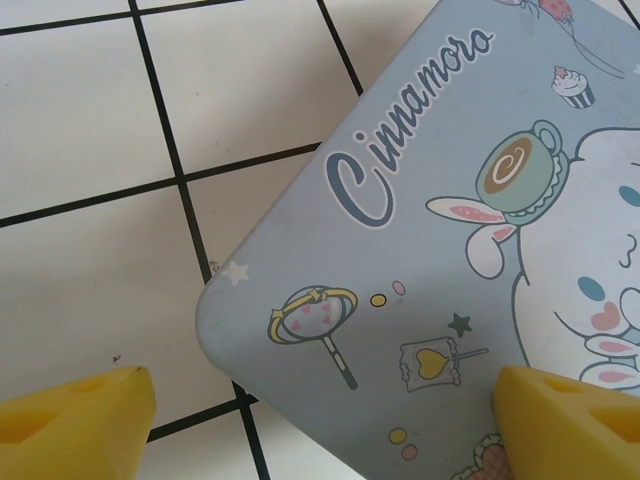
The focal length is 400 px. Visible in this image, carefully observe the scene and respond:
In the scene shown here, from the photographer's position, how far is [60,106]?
183mm

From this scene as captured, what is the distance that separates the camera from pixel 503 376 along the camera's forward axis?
0.090 meters

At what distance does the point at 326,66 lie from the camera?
21.0cm

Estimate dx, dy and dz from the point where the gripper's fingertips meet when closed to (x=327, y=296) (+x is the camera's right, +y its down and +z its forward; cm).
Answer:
(0.1, -2.1, 0.0)

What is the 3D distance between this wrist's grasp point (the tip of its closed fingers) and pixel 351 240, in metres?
0.036

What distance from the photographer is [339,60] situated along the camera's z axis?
21.2cm

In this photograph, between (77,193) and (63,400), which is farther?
(77,193)

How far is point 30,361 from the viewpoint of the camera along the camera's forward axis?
0.488 feet

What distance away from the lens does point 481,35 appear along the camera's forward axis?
0.125m

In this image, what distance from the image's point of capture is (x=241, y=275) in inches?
3.64

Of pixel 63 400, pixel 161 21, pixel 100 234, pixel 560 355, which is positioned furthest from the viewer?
pixel 161 21

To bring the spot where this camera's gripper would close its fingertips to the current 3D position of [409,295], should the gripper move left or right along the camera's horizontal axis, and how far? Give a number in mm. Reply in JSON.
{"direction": "right", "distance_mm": 21}

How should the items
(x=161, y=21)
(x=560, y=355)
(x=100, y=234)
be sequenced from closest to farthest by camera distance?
(x=560, y=355) < (x=100, y=234) < (x=161, y=21)

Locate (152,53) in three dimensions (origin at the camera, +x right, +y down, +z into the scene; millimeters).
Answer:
(-84, -95, 198)

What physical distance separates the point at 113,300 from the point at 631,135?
194 mm

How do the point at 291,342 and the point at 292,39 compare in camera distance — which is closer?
the point at 291,342

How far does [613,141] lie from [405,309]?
88 mm

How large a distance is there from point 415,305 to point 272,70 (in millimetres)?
157

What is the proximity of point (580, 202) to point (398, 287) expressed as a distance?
62 mm

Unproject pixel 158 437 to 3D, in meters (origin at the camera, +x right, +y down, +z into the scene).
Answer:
(-0.060, 0.073, 0.147)

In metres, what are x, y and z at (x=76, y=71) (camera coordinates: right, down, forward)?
(-0.117, -0.083, 0.189)

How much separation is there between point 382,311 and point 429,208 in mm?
31

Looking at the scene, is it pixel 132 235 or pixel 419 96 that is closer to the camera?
pixel 419 96

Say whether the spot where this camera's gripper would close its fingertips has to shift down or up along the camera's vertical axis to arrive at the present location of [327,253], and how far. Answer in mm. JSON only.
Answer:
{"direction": "up", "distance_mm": 31}

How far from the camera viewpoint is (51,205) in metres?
0.168

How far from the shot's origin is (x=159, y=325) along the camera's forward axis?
15.9 cm

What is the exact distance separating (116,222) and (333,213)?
11.4cm
